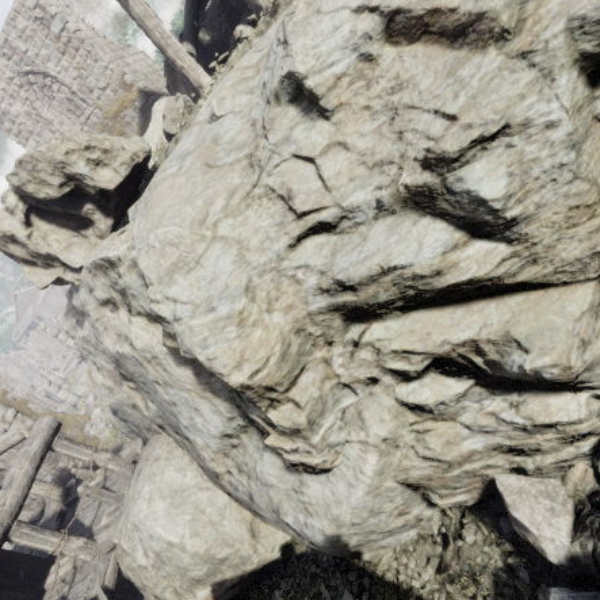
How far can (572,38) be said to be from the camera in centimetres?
364

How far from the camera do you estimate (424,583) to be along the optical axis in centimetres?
556

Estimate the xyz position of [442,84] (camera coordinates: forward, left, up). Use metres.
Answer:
(4.04, -1.19, 1.85)

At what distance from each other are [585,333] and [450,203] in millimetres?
1652

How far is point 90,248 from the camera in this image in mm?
7909

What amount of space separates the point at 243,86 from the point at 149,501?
720 centimetres

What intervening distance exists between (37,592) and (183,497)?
5.25 m

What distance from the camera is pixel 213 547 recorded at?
278 inches

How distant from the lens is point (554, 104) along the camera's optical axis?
375cm

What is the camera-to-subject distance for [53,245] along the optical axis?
311 inches

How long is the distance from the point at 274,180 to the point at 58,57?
19082mm

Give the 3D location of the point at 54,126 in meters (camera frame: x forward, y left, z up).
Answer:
(19.73, 11.66, 8.19)

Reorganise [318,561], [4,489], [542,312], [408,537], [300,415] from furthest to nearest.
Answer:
[4,489] → [318,561] → [408,537] → [300,415] → [542,312]

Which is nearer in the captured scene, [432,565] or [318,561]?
[432,565]

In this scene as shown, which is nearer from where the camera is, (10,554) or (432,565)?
(432,565)

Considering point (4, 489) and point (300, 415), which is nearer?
point (300, 415)

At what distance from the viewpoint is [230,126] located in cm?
569

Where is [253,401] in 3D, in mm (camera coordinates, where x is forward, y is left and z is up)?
(5133, 575, -1234)

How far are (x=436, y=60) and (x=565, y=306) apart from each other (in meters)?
2.49

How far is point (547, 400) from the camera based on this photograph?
461 centimetres

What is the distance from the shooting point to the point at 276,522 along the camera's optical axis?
639 centimetres

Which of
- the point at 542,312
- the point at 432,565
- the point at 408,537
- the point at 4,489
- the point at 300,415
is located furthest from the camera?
the point at 4,489

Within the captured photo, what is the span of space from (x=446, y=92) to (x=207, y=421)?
5351mm
